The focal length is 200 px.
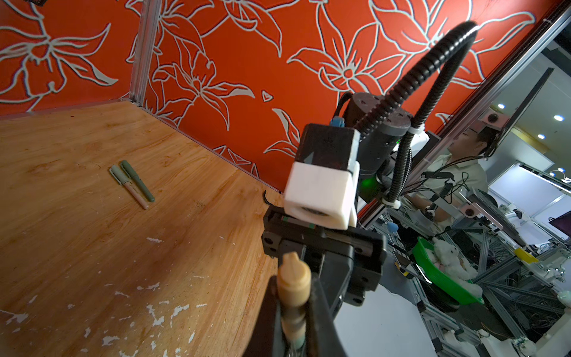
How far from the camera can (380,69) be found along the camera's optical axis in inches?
24.46

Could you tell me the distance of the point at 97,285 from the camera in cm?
31.6

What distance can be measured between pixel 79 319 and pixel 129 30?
72.3 centimetres

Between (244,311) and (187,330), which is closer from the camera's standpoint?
(187,330)

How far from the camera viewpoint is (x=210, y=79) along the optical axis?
71.3 cm

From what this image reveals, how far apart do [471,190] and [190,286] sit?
0.858 metres

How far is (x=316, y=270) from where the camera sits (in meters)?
0.172

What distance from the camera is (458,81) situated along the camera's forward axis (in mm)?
599

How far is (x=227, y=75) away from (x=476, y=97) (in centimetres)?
78.4

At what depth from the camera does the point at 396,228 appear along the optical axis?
1039mm

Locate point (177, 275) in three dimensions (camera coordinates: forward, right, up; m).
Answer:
(0.382, -0.214, -0.184)

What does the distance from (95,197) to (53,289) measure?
0.175 metres

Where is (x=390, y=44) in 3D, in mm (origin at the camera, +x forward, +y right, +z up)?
(589, 299, 354)

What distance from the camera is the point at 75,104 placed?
1.894 feet

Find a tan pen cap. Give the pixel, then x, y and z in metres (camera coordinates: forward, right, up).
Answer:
(293, 279), at (0.069, 0.002, -0.035)

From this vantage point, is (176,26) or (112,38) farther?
(176,26)

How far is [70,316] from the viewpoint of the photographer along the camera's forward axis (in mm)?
277

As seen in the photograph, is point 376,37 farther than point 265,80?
No
